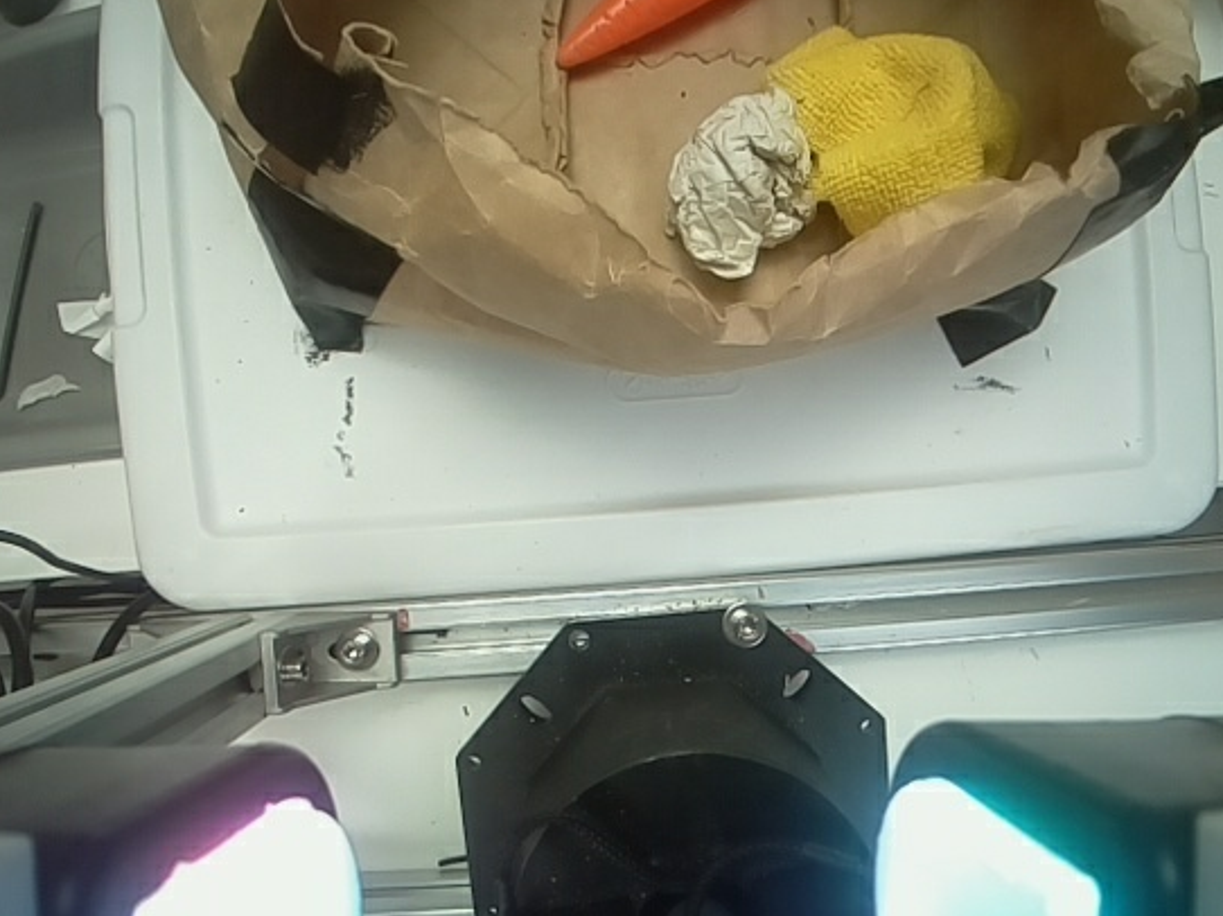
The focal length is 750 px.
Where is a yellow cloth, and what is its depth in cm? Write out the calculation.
Pixel: (908, 120)
Opposite edges: (811, 145), (987, 73)
Apparent size = √((987 - 811)² + (145 - 73)²) = 190 px
Real size ≈ 5.6 cm
Depth = focal length × real size / apparent size = 750 × 5.6 / 190 = 22.1 cm
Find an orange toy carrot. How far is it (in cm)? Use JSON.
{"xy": [662, 12], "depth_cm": 25.8}
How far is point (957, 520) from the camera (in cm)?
26.2
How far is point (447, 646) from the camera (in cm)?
27.7
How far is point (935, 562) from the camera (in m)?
0.268
